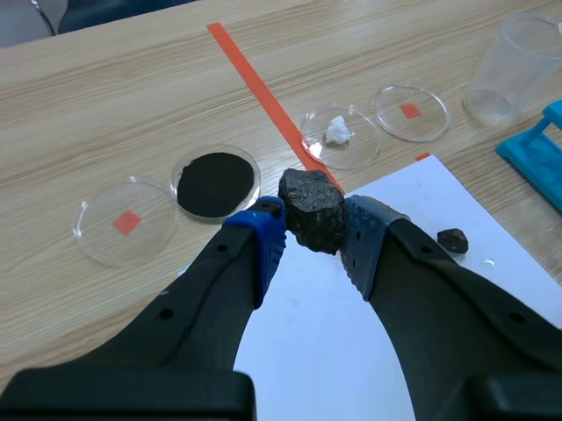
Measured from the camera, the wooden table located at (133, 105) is 39.8 centimeters away.
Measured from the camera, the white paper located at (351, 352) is 27.7 centimeters away.
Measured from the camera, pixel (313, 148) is 37.9 centimeters away.
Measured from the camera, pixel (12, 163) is 34.9 centimeters away.
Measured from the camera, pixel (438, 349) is 8.9 centimeters away.
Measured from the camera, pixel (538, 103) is 43.9 centimeters away.
